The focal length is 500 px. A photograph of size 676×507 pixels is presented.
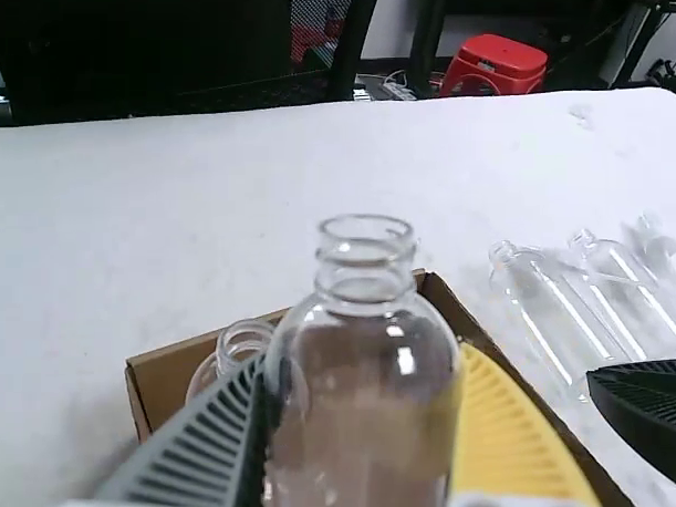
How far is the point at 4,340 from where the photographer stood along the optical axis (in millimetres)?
267

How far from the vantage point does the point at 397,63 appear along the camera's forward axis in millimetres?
2407

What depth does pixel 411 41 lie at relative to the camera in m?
2.35

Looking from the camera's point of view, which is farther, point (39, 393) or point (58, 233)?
point (58, 233)

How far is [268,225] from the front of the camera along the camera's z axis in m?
0.36

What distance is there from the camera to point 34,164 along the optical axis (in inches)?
14.88

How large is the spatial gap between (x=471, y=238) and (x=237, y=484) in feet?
1.08

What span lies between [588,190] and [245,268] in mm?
323

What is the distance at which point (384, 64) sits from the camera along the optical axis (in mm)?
2394

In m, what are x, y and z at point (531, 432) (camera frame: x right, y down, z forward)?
(0.035, 0.032, 0.090)

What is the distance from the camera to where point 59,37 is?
55.2 centimetres

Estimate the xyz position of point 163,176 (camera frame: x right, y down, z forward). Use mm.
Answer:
(-135, -59, 388)

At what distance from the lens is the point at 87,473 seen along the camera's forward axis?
22.4 centimetres

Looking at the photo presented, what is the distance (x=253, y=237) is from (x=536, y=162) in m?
0.29

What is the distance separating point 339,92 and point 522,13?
190.1cm

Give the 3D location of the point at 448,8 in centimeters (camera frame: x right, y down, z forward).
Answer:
(47.6, -105.5, 215.0)

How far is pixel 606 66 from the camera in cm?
229.1

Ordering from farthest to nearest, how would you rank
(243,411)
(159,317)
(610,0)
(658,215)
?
(610,0)
(658,215)
(159,317)
(243,411)

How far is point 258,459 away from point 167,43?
1.960 ft

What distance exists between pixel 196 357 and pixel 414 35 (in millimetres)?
2311

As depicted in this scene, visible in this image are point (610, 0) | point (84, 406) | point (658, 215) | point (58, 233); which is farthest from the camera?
point (610, 0)
